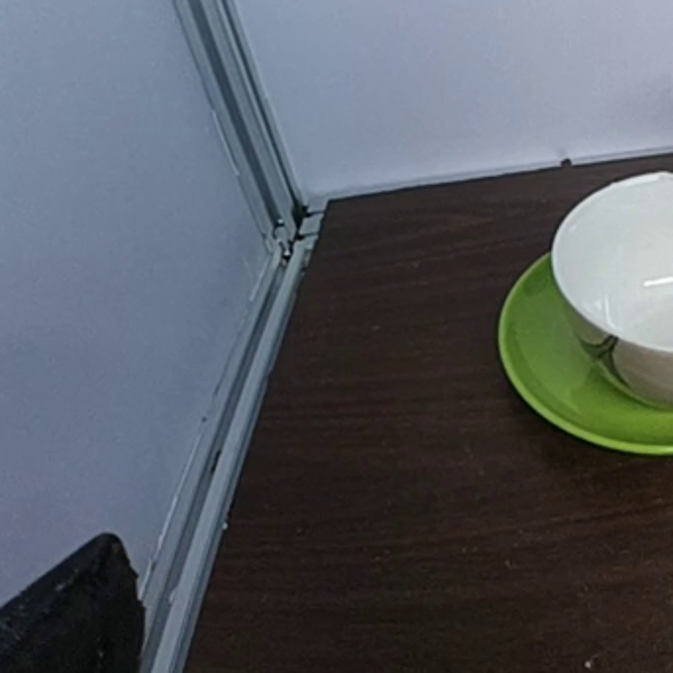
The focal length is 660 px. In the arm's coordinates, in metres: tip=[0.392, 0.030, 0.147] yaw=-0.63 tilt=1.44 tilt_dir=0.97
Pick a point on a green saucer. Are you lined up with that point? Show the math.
Green saucer: pixel (558, 377)
Where the gripper would land if lowered straight down: below the picture
Offset right in the picture ≈ 0.041 m
Offset up in the picture ≈ 0.158 m
Picture right, in the arm's axes = (cos(yaw), sin(yaw)) = (cos(-0.63), sin(-0.63)) = (0.808, -0.589)
Picture up, in the arm's axes = (-sin(yaw), cos(yaw)) = (0.589, 0.808)
Move = offset right * picture right + offset up * picture up = 0.041 * (0.808, -0.589) + 0.158 * (0.589, 0.808) = (0.126, 0.104) m
Target = tip + move = (0.392, 0.030) + (0.126, 0.104) = (0.518, 0.134) m
Length of the move = sqrt(0.126^2 + 0.104^2) = 0.163 m
Lined up (within 0.02 m)? 0.163 >= 0.02, so no
